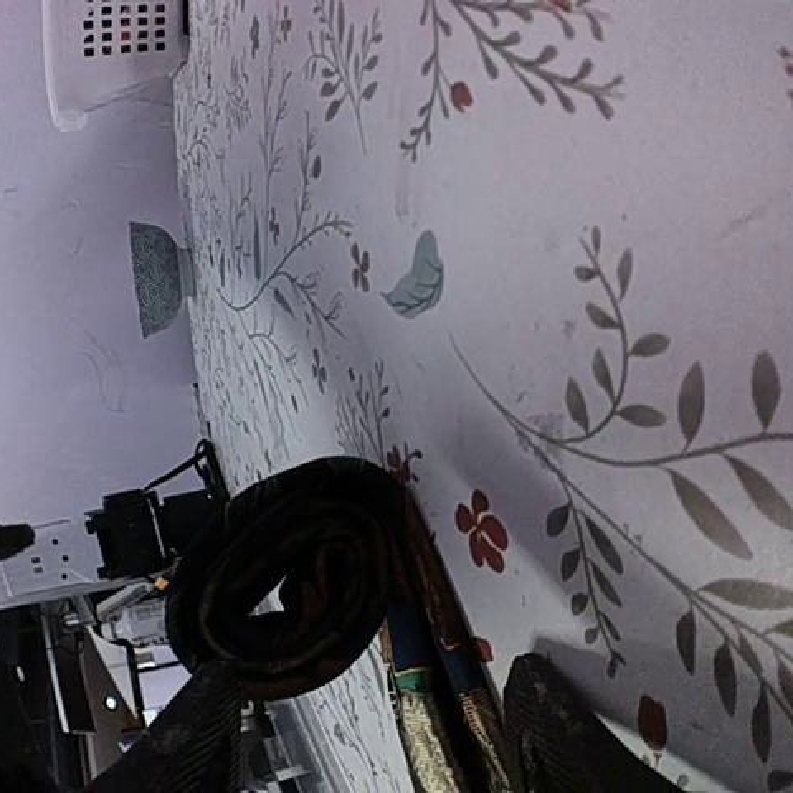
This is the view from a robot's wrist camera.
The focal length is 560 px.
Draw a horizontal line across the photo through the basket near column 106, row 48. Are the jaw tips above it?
no
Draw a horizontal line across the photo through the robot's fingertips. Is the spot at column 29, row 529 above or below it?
above
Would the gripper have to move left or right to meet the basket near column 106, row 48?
left
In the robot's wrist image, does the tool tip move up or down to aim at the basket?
up
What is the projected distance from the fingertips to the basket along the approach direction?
341 millimetres
